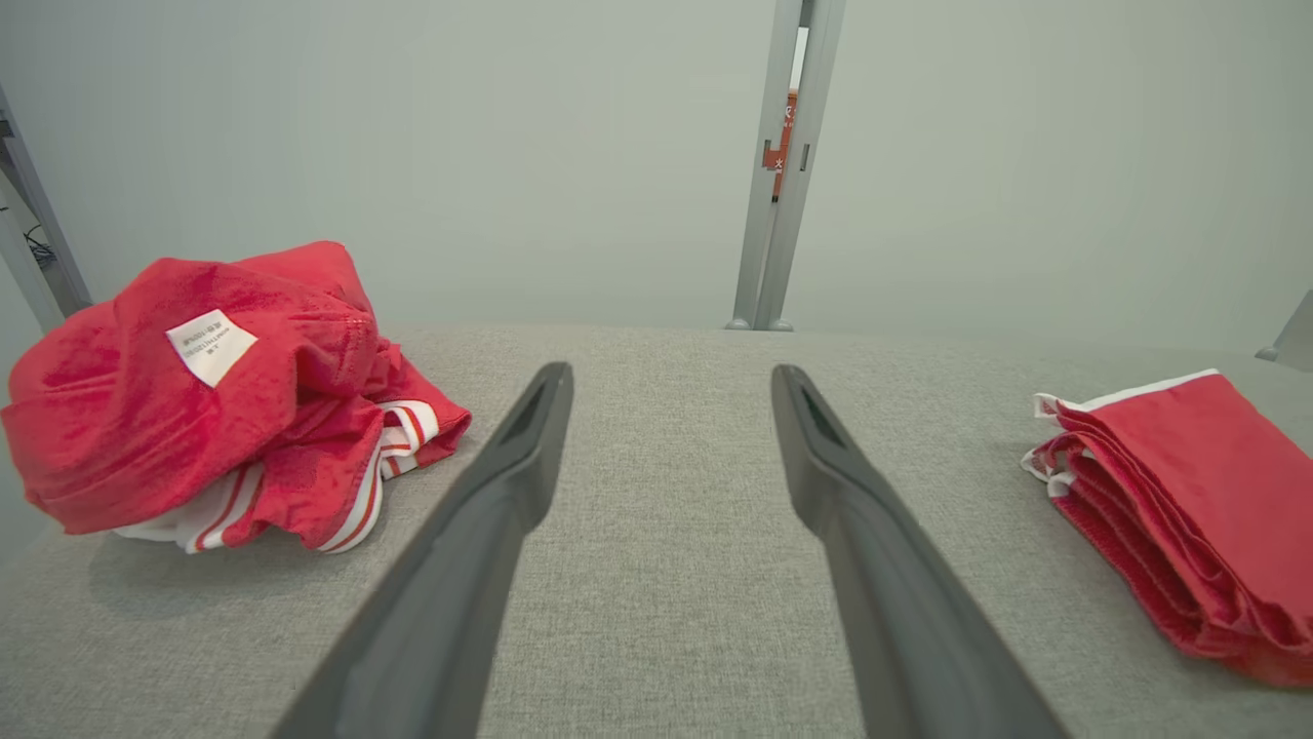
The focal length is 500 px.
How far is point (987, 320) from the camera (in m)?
0.80
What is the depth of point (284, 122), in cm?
60.7
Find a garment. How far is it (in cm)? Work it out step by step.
Pixel: (216, 393)
Edges: (124, 290), (317, 548)
Size in pixels = sqrt((317 - 124)^2 + (548 - 290)^2) = 322 px
True size: about 12.6 cm
Depth = focal length * true size / size in pixels = 500 * 12.6 / 322 = 19.6 cm
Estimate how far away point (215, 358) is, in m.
0.20
